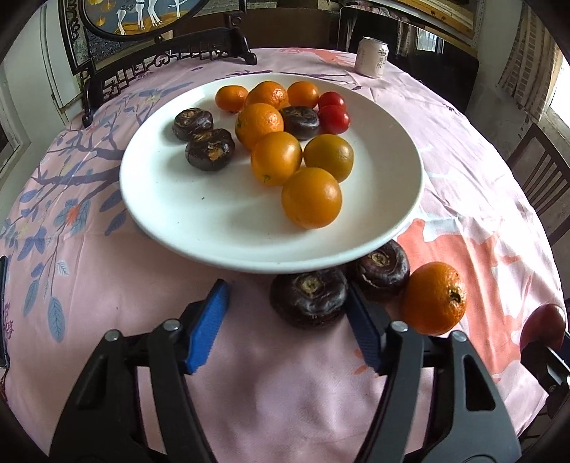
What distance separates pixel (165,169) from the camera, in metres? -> 0.163 m
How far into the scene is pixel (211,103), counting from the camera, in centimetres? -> 21.4 cm
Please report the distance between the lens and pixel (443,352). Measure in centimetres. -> 5.9 cm
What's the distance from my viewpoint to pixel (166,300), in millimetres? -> 114 mm
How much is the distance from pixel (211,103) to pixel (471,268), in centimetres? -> 30.8 cm
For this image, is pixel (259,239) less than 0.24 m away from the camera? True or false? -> True
